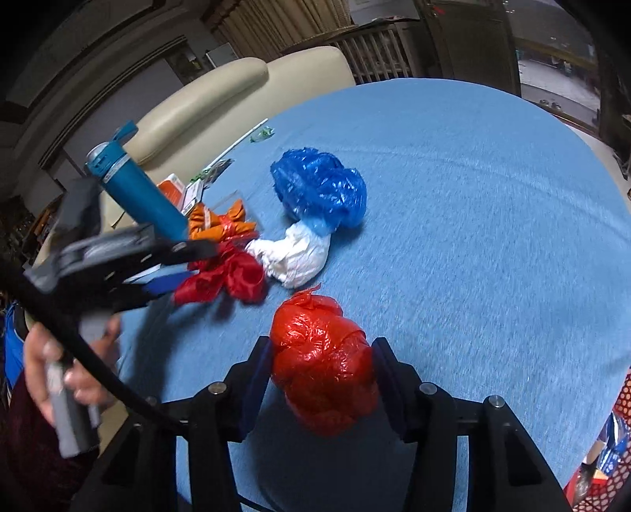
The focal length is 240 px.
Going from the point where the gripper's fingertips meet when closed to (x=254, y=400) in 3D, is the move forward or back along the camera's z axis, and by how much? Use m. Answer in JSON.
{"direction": "back", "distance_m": 0.048}

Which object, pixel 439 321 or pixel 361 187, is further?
pixel 361 187

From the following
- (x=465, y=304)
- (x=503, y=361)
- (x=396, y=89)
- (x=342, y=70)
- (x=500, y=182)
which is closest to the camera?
(x=503, y=361)

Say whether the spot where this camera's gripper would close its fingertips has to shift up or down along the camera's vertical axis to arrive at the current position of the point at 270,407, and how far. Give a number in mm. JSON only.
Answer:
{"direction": "down", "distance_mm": 50}

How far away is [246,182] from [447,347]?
359mm

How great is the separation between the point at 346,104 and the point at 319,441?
1.876 feet

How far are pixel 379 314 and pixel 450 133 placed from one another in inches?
10.16

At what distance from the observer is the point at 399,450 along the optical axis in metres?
0.099

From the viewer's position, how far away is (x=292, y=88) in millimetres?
610

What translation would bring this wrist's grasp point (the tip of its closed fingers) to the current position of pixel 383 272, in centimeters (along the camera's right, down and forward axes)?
(4.4, -4.0, 3.7)

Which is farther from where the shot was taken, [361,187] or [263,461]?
[361,187]

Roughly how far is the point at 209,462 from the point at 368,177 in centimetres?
25.9

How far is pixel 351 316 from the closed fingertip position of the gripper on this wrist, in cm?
3.7

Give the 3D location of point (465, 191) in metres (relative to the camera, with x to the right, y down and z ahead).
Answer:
(0.129, -0.076, 0.177)

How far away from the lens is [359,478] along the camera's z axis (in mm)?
96

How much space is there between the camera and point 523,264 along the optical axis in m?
0.123

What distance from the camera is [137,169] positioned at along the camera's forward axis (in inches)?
9.50

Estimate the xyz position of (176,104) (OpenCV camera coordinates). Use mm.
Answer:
(-384, -461, 438)

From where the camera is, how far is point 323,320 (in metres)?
0.122

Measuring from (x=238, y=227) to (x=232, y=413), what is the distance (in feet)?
0.640

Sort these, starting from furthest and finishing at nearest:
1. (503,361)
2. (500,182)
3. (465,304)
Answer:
(500,182) > (465,304) > (503,361)

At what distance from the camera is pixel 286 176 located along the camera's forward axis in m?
0.176

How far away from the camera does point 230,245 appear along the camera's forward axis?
0.208 metres

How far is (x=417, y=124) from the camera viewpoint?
275mm

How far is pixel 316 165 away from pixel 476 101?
37.0cm

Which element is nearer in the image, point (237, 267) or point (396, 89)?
point (237, 267)

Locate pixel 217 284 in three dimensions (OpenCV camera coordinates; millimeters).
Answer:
(-81, 6, 181)
